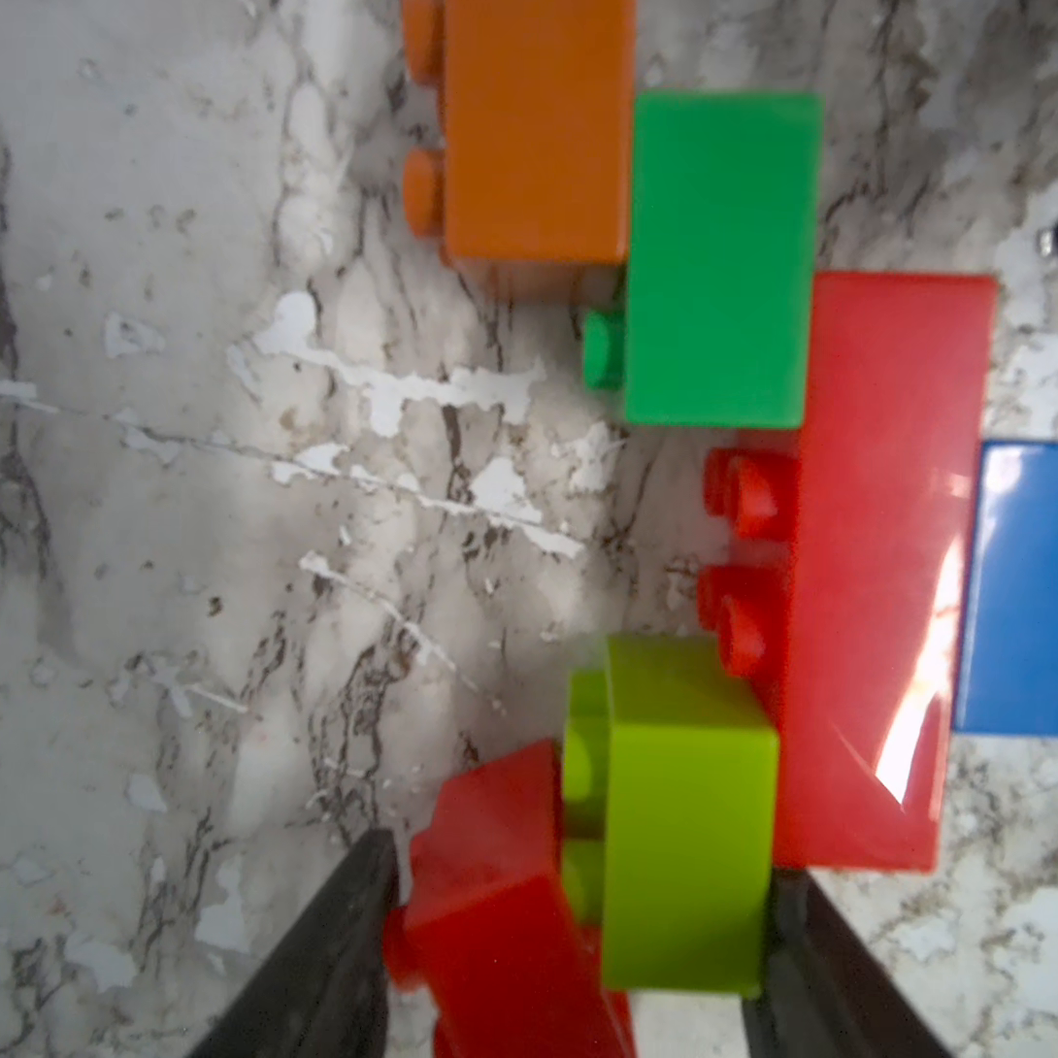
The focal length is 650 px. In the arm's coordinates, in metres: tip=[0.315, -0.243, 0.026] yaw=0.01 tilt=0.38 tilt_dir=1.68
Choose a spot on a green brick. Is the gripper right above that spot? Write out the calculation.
Green brick: pixel (693, 744)
Going straight down, the gripper lands at: (563, 857)
Error right in the image ≈ 0.014 m
Error up in the image ≈ 0.026 m
Image right, in the arm's axes = (cos(yaw), sin(yaw)) = (cos(0.01), sin(0.01)) = (1.000, 0.010)
Image up, in the arm's axes = (-sin(yaw), cos(yaw)) = (-0.010, 1.000)
Move = error right · image right + error up · image up = 0.014 · (1.000, 0.010) + 0.026 · (-0.010, 1.000) = (0.014, 0.026) m
Target = tip + move = (0.315, -0.243) + (0.014, 0.026) = (0.329, -0.217) m
Length of the move = √(0.014² + 0.026²) = 0.030 m
Lined up (within 0.02 m)? 0.030 ≥ 0.02, so no
